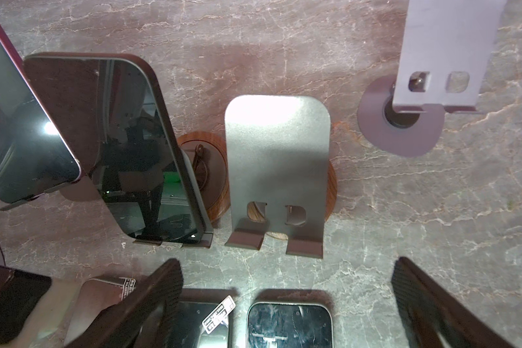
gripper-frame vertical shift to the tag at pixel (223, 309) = 111 mm down
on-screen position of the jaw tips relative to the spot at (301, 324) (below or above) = above
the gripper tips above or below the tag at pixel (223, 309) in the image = above
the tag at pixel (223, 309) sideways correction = 49 mm to the left
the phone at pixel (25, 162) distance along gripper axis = 94 mm
